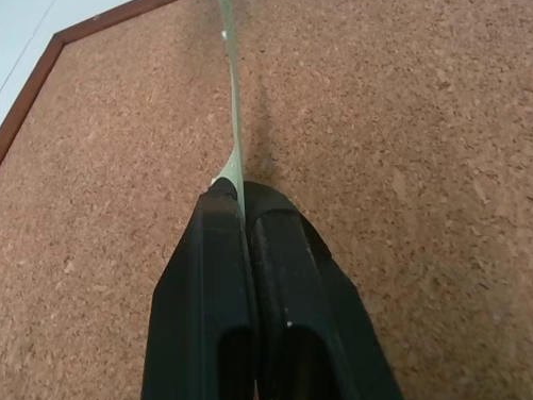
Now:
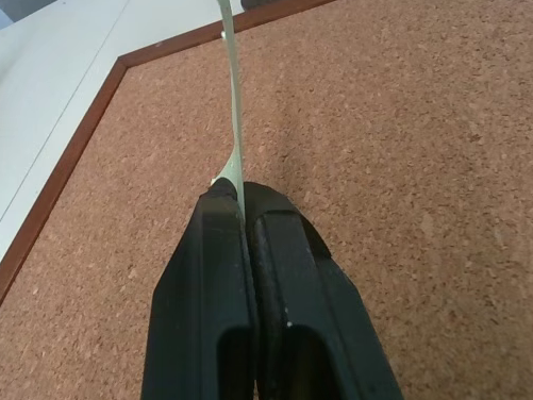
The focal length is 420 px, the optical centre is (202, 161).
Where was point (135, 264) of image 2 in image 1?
[72, 256]
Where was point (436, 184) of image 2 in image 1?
[406, 138]
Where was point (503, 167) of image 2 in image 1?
[477, 114]
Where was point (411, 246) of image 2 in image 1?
[383, 208]
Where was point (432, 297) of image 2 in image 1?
[411, 264]
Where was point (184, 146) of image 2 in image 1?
[126, 121]
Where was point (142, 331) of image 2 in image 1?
[80, 333]
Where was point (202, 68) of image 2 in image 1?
[144, 38]
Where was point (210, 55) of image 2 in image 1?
[152, 24]
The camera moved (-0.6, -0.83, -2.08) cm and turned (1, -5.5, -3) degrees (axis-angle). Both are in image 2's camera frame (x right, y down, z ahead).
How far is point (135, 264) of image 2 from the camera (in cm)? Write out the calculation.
In image 1: (72, 256)
Lens distortion: small
Without the rotation = (72, 256) rotated by (-1, 5.5, 3) degrees = (110, 255)
Parallax in x = 110 - 135 = -25 px
Pixels from centre = 110 - 202 = -92 px
Depth = (focal length * move right - pixels from centre * move ahead) / parallax = (420 * (-0.6) - (-92) * (-2.08)) / (-25) = (-252 - 191.36) / (-25) = -443.36 / (-25) = 17.7 cm
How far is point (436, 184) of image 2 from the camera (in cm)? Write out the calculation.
In image 1: (406, 138)
Lens distortion: small
Without the rotation = (406, 138) rotated by (-1, 5.5, 3) degrees = (459, 157)
Parallax in y = 157 - 184 = -27 px
Pixels from centre = 157 - 161 = -4 px
Depth = (focal length * move down - pixels from centre * move ahead) / parallax = (420 * (-0.83) - (-4) * (-2.08)) / (-27) = (-348.6 - 8.32) / (-27) = -356.92 / (-27) = 13.2 cm
